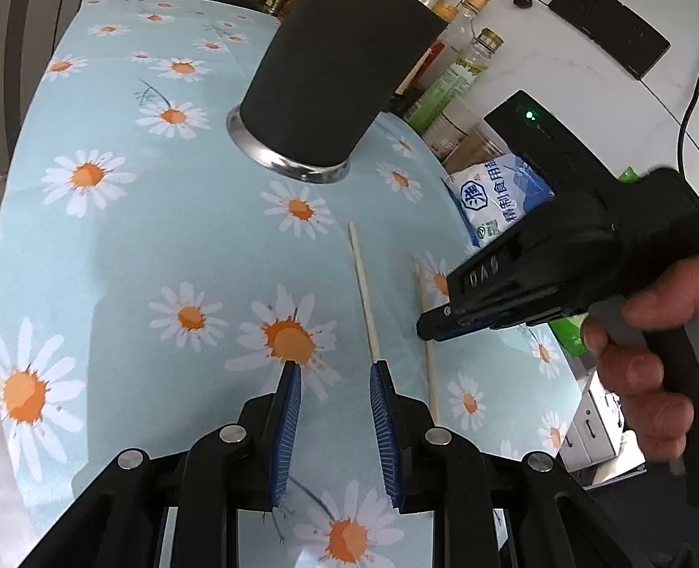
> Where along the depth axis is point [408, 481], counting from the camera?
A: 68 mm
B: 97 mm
A
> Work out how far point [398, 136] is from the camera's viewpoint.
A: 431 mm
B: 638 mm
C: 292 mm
A
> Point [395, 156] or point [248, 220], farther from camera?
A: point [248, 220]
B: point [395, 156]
B
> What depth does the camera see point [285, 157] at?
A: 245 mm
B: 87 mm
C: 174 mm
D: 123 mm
A
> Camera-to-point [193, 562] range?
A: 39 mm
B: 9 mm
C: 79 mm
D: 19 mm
A
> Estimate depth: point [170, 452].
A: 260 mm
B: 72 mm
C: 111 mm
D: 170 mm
C
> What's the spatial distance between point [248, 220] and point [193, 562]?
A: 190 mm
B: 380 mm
A
